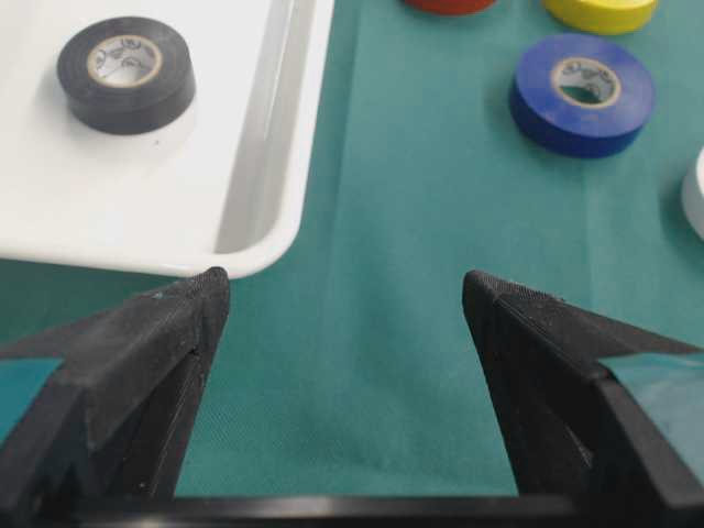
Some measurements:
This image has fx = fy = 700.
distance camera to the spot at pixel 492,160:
36.5 centimeters
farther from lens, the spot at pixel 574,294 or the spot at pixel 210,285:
The spot at pixel 574,294
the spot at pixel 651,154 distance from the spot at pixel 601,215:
5.4 centimeters
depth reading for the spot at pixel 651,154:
37.2 centimeters
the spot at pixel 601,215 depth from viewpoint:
35.0 centimeters
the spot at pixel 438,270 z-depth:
32.9 centimeters
